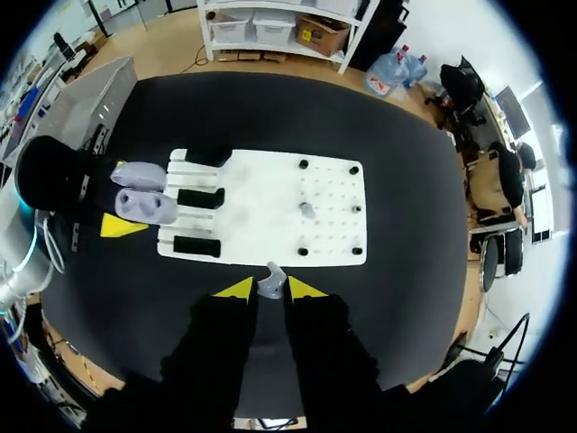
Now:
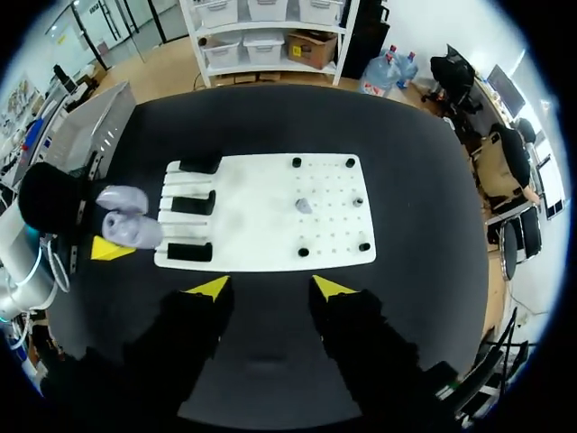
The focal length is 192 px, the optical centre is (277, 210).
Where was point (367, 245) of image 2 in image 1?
[360, 250]
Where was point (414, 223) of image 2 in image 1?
[403, 232]
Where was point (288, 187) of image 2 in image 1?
[293, 188]
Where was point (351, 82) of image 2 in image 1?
[357, 73]
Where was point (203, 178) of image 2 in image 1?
[208, 170]
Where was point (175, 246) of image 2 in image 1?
[182, 239]
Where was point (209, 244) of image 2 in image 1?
[218, 241]
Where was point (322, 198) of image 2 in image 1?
[324, 201]
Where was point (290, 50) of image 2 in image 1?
[300, 34]
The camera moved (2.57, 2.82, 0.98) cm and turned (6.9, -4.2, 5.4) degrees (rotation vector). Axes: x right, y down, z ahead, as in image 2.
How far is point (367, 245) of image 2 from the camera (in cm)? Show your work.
Match in image 1: (360, 250)
Lens distortion: too large to triangulate
Estimated depth: about 21.9 cm
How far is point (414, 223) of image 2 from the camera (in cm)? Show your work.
Match in image 1: (403, 232)
Lens distortion: too large to triangulate
Estimated depth: about 24.0 cm
